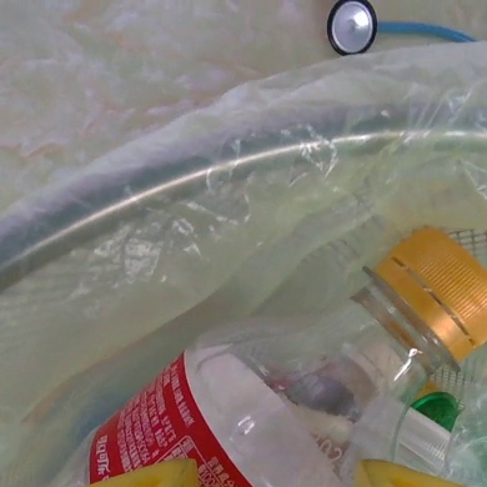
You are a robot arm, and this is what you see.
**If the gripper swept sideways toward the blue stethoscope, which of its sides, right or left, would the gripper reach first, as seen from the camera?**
left

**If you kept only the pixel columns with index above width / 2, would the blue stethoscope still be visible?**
yes

